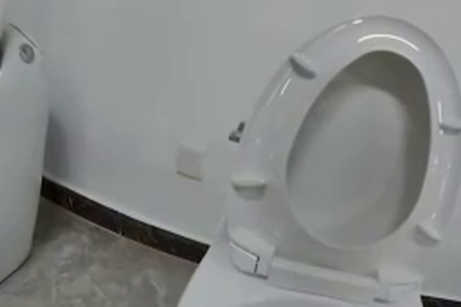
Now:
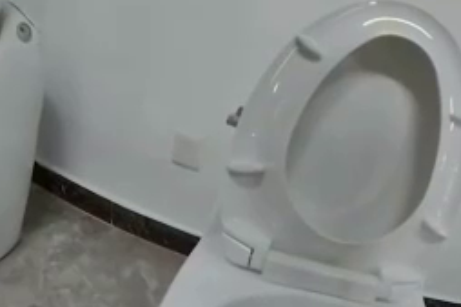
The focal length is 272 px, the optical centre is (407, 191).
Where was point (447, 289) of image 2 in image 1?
[447, 288]
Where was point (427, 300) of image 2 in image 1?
[426, 299]
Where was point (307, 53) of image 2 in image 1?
[302, 72]
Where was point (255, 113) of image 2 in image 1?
[255, 129]
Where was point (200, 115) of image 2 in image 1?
[202, 124]
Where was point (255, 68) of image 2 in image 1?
[253, 80]
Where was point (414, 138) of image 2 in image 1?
[407, 147]
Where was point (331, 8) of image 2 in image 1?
[324, 19]
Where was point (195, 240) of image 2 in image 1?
[203, 248]
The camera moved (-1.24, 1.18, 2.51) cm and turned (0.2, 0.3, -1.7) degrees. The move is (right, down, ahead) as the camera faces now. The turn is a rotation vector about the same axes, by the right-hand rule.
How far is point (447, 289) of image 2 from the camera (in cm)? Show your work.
In image 1: (447, 288)
Lens distortion: small
Corrected for the turn = (447, 288) rotated by (-0.2, -0.3, 1.7) degrees = (443, 290)
Parallax in x = 443 - 447 = -4 px, too small to triangulate
Depth ~ 98.9 cm
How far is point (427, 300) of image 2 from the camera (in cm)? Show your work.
In image 1: (426, 299)
Lens distortion: small
Corrected for the turn = (426, 299) rotated by (-0.2, -0.3, 1.7) degrees = (421, 301)
Parallax in x = 421 - 427 = -6 px, too small to triangulate
Depth ~ 97.7 cm
